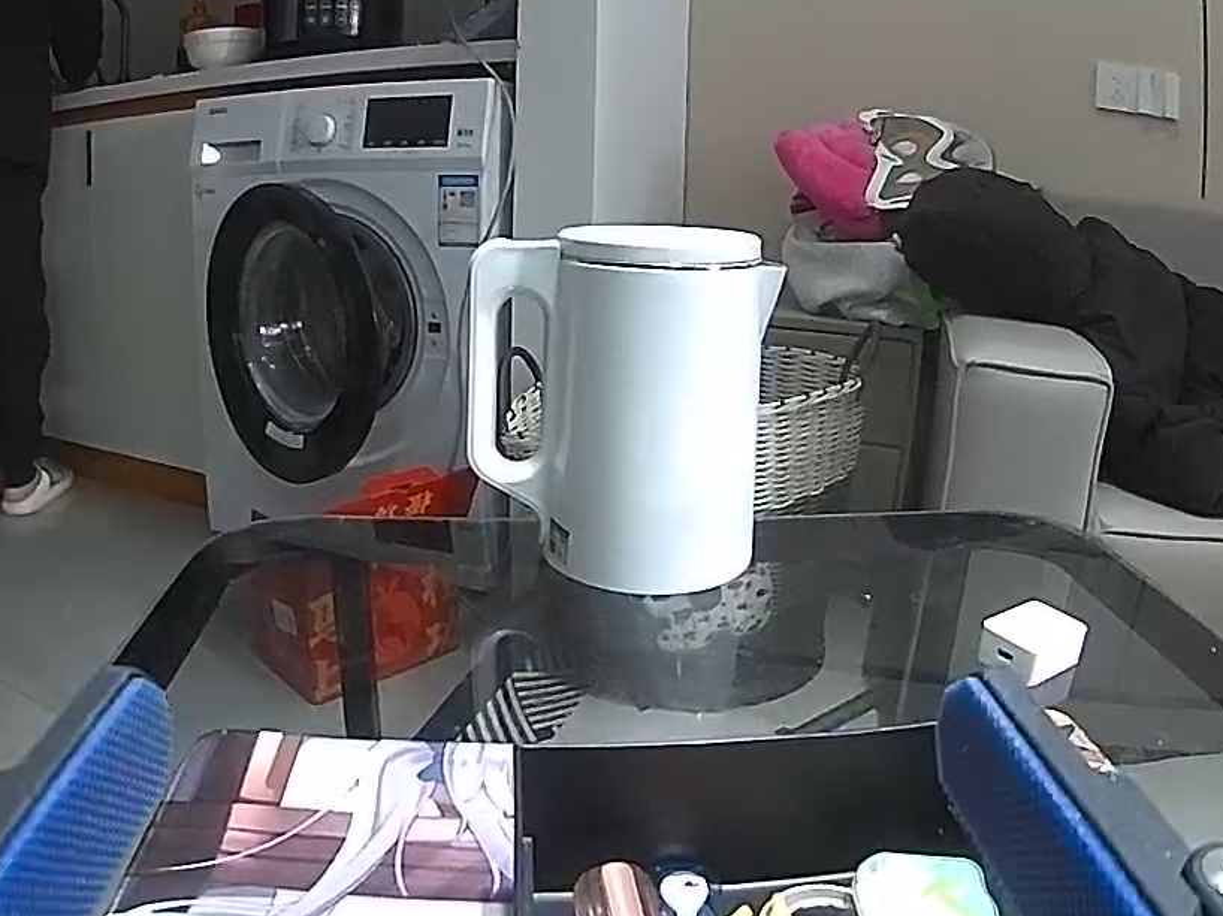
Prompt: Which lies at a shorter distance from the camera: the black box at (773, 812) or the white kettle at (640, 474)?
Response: The black box is closer.

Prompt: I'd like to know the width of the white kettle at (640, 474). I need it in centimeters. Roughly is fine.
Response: I'd estimate 19 cm.

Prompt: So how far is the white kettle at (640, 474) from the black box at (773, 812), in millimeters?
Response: That's roughly 286 mm.

